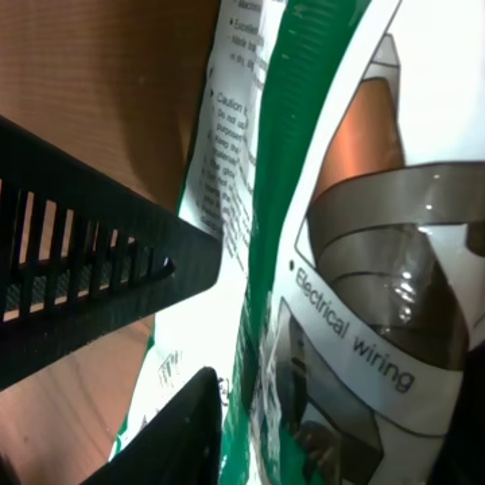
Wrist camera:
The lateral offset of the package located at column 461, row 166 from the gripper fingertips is 2.4 centimetres to the right.
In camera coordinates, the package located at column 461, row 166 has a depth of 6.2 centimetres.
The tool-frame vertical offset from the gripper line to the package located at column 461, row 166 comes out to 5.5 centimetres up.
